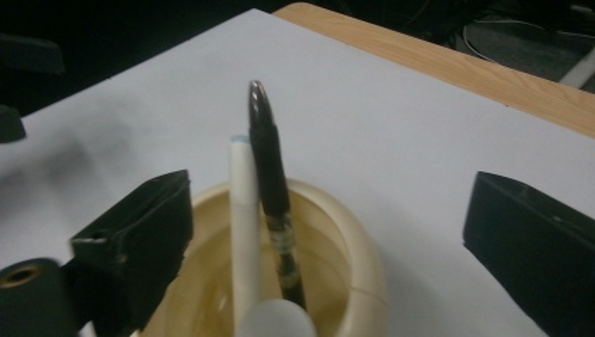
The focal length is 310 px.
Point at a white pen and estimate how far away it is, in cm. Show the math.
Location: (243, 225)
Endpoints: (232, 235), (260, 234)
Span in pixels = √((260 - 232)² + (235 - 234)²) = 28 px
True span ≈ 1.2 cm
Distance = focal length · true span / span in pixels = 310 · 1.2 / 28 = 13.3 cm
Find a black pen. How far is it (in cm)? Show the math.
Location: (271, 183)
Endpoints: (261, 198), (288, 193)
Span in pixels = √((288 - 261)² + (198 - 193)²) = 27 px
True span ≈ 1.1 cm
Distance = focal length · true span / span in pixels = 310 · 1.1 / 27 = 12.6 cm
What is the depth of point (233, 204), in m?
0.126
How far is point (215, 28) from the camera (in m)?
0.471
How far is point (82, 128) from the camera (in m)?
0.344
